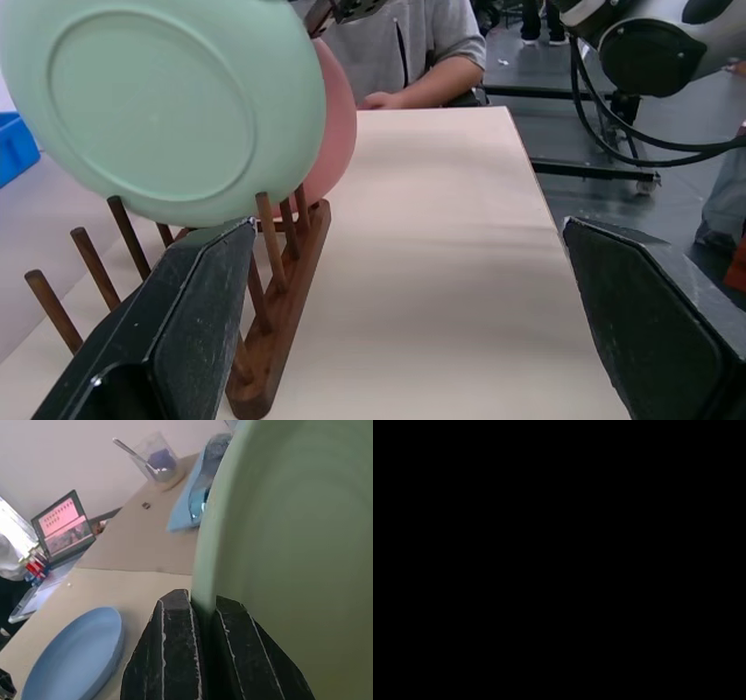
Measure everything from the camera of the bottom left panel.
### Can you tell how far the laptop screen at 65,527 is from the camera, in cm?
132 cm or so.

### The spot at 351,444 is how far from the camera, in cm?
15 cm from the camera.

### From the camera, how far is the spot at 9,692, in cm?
Maybe 23 cm.

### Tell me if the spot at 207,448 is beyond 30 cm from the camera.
yes

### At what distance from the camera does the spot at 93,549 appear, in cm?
86 cm or so.

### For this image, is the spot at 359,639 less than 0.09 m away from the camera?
no

